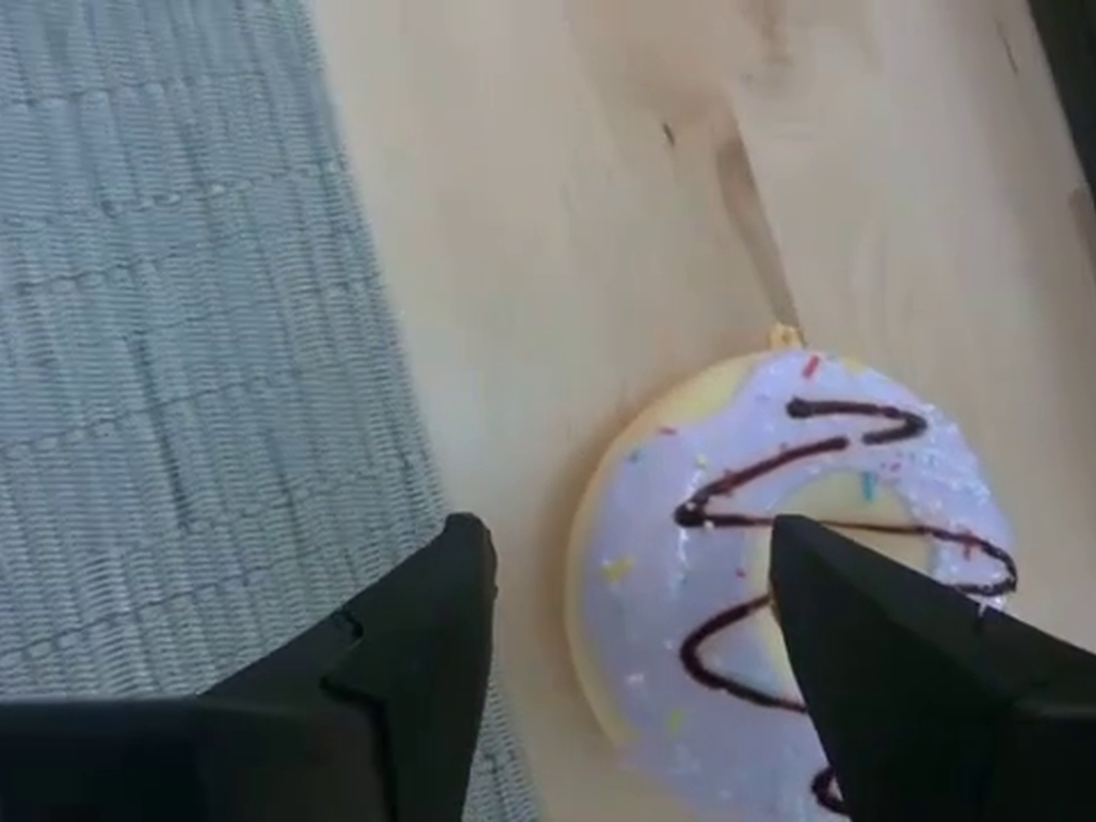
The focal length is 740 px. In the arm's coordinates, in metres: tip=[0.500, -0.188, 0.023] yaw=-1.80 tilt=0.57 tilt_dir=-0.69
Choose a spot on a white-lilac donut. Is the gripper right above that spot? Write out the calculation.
White-lilac donut: at (688, 583)
Spot straight below the gripper: (610, 540)
Offset right in the image ~ 0.011 m
Offset up in the image ~ -0.007 m
Image right, in the arm's axes = (cos(yaw), sin(yaw)) = (cos(-1.80), sin(-1.80)) = (-0.227, -0.974)
Image up, in the arm's axes = (-sin(yaw), cos(yaw)) = (0.974, -0.227)
Move = offset right * image right + offset up * image up = 0.011 * (-0.227, -0.974) + (-0.007) * (0.974, -0.227) = (-0.009, -0.009) m
Goal = tip + move = (0.500, -0.188) + (-0.009, -0.009) = (0.491, -0.197) m
Distance to move = sqrt((-0.009)**2 + (-0.009)**2) = 0.013 m
Lined up (within 0.02 m)? 0.013 < 0.02, so yes
